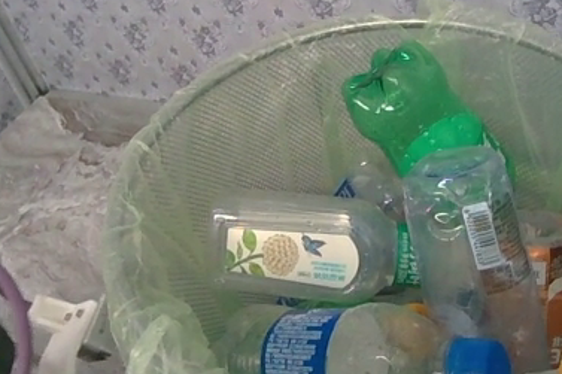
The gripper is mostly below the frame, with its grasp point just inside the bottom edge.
1. Please estimate how far the green bottle lies ahead of the gripper tips along its pointing axis. Measure in centimetres.
~24.4 cm.
2. How much does the wrist need to advance for the fingertips to be even with the blue cap (centimetres)?
~11.0 cm.
3. I want to know how far the bin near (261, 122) is from the camera. Measure in centimetres.
~38.5 cm.
4. If the gripper were to line up with the green bottle, would it shift left or right?
Right.
5. The blue cap left of the gripper?
Nope.
